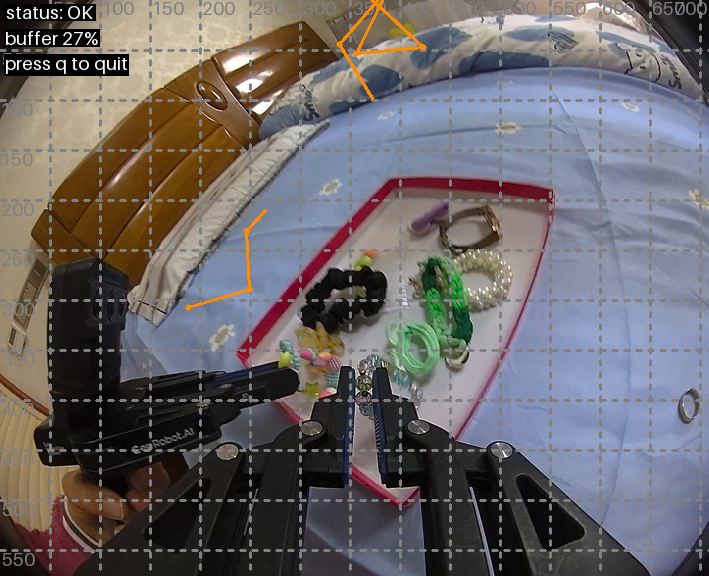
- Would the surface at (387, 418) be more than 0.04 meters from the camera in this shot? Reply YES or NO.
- YES.
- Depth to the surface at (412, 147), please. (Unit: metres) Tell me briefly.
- Around 0.402 meters.
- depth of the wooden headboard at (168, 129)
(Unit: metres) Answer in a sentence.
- It's about 0.675 meters away.
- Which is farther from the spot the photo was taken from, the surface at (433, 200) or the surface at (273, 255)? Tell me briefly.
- The surface at (273, 255), I'd say.
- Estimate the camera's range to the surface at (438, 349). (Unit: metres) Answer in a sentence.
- I'd estimate 0.172 meters.
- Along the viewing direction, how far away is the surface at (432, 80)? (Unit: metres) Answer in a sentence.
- That's 0.595 meters.
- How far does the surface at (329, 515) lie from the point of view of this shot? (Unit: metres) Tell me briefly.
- About 0.146 meters.
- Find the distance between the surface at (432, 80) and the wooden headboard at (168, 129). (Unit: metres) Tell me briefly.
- Somewhere around 0.944 meters.
